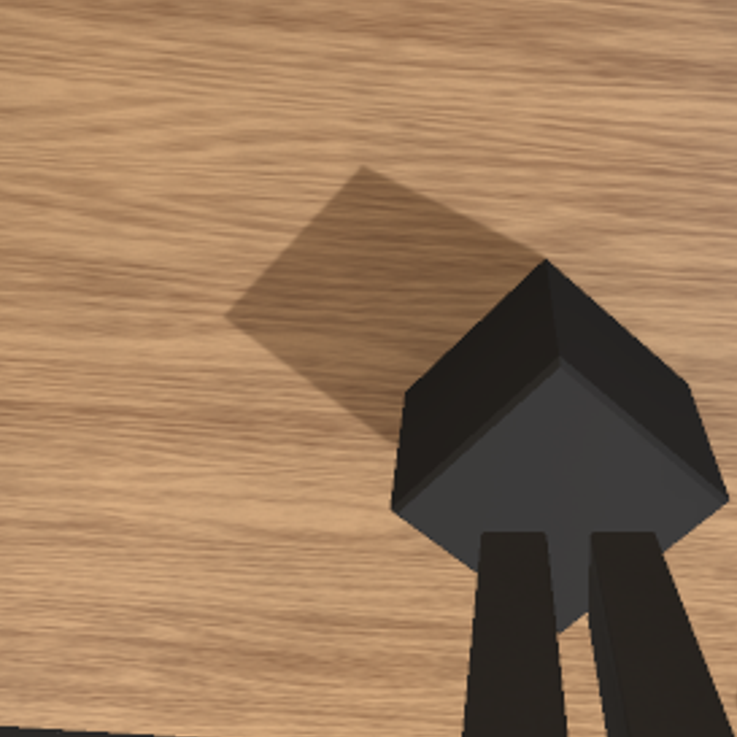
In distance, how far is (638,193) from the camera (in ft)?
0.837

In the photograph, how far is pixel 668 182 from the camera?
25.3 cm

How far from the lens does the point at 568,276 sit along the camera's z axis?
269 millimetres

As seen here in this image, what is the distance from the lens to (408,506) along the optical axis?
0.240m

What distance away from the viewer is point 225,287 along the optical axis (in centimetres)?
28.0

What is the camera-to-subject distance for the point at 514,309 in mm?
260

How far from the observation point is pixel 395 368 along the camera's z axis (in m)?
0.288

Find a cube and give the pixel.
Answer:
[552, 438]
